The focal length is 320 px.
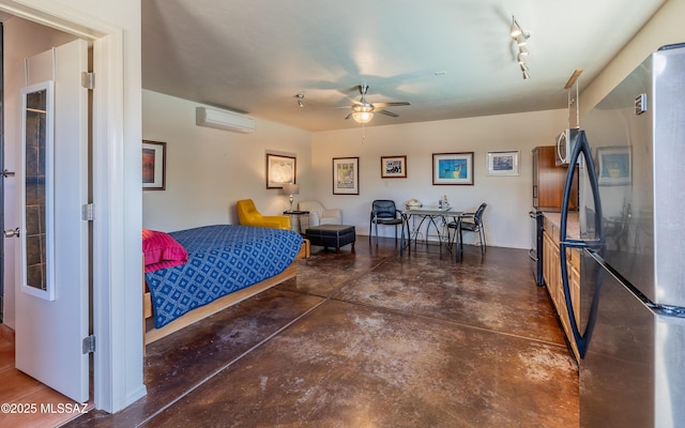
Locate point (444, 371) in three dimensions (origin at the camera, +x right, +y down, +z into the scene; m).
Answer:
(0.69, 1.07, 2.15)

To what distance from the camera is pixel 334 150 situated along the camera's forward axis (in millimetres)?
7918

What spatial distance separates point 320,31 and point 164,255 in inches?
92.8

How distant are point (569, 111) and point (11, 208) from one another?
24.1ft

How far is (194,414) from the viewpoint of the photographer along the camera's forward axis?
5.75ft

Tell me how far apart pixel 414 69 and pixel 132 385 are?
3.87 meters

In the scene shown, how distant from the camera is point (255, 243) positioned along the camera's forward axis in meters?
3.61

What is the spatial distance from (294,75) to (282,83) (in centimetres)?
38

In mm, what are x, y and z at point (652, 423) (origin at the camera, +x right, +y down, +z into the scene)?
(722, 488, 741)

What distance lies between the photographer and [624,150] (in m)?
0.92

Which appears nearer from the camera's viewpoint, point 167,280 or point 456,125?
point 167,280

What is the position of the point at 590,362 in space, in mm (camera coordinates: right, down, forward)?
(903, 541, 1159)

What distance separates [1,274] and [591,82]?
6787mm

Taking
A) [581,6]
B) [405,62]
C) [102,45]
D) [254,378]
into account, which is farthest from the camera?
[405,62]

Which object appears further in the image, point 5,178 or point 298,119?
point 298,119

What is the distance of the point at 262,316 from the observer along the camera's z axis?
3094 millimetres

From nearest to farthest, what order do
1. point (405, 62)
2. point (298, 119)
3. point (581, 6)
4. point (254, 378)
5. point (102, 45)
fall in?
point (102, 45) < point (254, 378) < point (581, 6) < point (405, 62) < point (298, 119)

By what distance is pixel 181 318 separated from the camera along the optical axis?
9.31 ft

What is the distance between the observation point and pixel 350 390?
6.46 feet

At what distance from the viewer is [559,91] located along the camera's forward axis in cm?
462

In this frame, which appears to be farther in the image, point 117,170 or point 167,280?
point 167,280

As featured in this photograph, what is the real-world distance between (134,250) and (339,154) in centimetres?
635

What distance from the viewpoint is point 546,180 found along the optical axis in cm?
500
